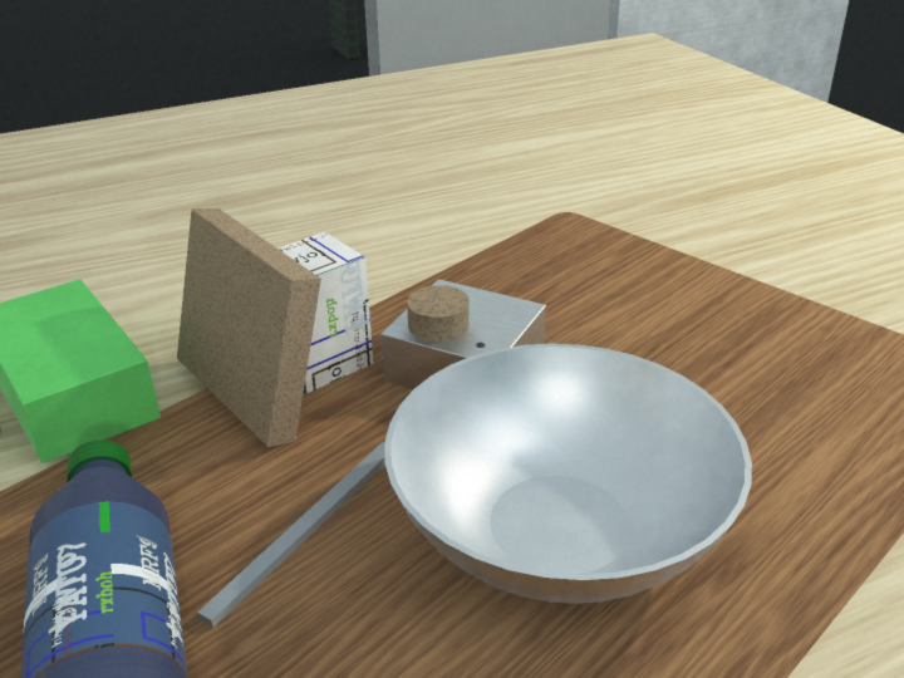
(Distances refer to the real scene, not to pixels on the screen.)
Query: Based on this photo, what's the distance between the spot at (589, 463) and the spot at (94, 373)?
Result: 0.28 m
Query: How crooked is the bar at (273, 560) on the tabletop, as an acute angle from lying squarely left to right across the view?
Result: 57°
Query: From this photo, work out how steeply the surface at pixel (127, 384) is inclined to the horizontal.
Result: 90°
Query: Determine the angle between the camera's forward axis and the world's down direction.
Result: 57°
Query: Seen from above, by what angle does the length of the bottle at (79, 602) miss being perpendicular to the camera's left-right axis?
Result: 18°
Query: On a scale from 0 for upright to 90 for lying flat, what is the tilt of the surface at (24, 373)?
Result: 90°
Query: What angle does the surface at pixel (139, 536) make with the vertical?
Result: 49°
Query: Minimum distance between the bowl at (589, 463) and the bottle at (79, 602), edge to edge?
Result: 0.10 m
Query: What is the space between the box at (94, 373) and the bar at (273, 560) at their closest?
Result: 0.13 m
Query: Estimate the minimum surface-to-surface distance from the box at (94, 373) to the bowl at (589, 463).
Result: 0.16 m
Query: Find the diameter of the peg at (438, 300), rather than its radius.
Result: 0.04 m
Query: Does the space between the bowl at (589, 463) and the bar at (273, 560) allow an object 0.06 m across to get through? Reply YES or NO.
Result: NO
